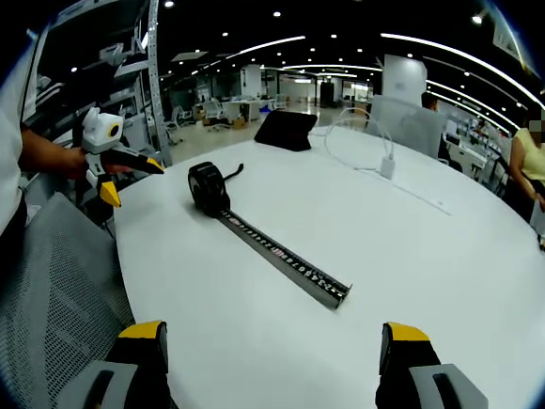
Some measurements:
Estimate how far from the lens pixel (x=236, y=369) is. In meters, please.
about 0.134 meters
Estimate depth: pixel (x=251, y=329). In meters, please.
about 0.171 meters
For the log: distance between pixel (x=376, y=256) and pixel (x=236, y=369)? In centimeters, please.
about 22.9 centimeters
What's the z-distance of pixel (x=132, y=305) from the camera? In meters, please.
about 0.183 meters
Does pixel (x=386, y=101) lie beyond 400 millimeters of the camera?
yes
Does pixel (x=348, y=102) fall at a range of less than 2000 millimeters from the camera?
no
